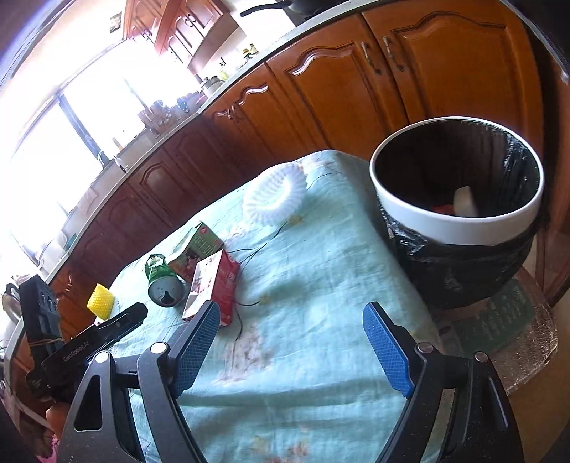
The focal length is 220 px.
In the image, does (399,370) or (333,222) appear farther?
(333,222)

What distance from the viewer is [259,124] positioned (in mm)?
1025

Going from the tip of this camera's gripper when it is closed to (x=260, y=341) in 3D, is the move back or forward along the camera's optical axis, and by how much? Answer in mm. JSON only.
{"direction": "forward", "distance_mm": 46}

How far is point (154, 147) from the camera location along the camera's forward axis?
1192 mm

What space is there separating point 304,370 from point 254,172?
154.2 centimetres

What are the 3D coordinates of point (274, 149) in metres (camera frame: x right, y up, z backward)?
(-0.088, 0.528, -1.143)

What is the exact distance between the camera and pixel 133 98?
1.333 metres

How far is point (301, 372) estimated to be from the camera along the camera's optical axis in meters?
0.136

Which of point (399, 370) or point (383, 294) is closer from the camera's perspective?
point (399, 370)

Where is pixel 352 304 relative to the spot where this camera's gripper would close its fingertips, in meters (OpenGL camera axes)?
(0.045, -0.008, -0.026)

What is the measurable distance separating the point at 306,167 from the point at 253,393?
12.81 inches

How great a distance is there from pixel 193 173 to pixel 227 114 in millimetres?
516

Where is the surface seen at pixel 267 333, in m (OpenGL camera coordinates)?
(-0.019, -0.077, -0.177)

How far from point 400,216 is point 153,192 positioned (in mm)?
1548

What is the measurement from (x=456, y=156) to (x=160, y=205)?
62.64 inches

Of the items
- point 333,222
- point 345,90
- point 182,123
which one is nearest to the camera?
point 333,222

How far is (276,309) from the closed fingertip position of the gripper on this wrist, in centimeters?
6.5

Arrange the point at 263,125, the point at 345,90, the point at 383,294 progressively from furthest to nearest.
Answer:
1. the point at 263,125
2. the point at 345,90
3. the point at 383,294

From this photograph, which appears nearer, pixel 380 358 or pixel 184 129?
pixel 380 358

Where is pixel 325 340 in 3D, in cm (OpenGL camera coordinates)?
(2.5, -6.9, -14.6)

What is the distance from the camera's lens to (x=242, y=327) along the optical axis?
0.645 ft

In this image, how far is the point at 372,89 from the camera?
0.519 meters

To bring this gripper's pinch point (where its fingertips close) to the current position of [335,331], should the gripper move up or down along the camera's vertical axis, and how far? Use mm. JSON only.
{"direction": "down", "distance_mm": 26}

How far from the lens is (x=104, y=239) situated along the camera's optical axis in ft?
3.627

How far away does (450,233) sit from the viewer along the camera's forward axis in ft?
0.436

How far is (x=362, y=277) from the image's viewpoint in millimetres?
165

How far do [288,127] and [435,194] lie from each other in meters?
0.827
